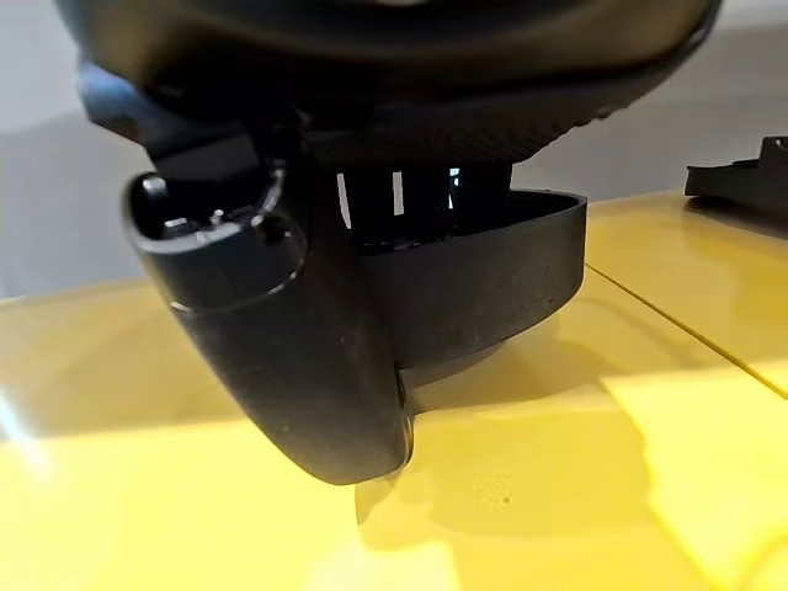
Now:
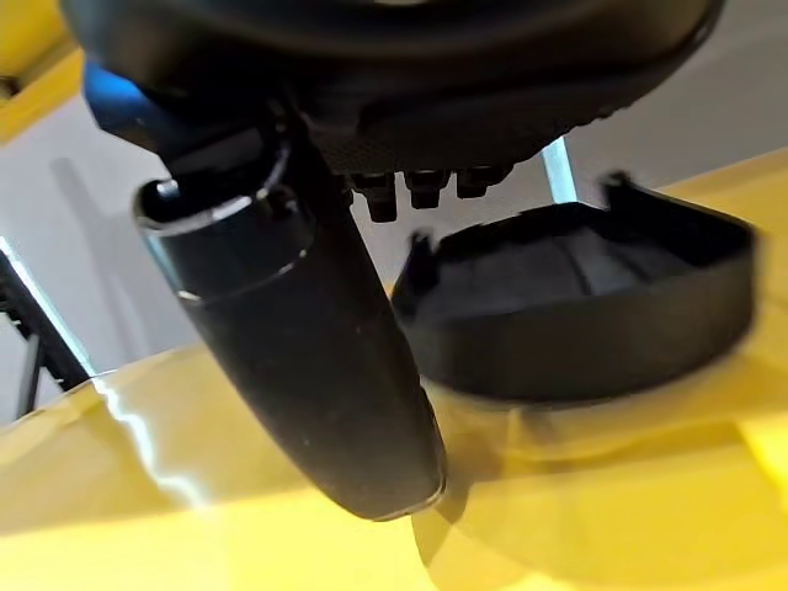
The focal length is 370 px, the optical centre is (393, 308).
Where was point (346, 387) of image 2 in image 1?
on the gripper
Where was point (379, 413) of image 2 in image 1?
on the gripper
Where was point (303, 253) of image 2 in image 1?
on the gripper
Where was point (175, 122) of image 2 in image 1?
on the gripper
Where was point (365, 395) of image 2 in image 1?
on the gripper
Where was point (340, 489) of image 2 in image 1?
on the gripper
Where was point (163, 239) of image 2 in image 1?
on the gripper
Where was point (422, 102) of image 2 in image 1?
on the gripper
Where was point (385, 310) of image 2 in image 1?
on the gripper
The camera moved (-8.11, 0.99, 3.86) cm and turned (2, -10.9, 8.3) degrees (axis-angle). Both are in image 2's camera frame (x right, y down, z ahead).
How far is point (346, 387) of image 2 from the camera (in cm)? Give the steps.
Match in image 1: it moves with the camera, so can't triangulate
Estimated depth: about 6.4 cm
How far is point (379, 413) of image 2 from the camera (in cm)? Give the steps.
Match in image 1: it moves with the camera, so can't triangulate
Estimated depth: about 6.9 cm
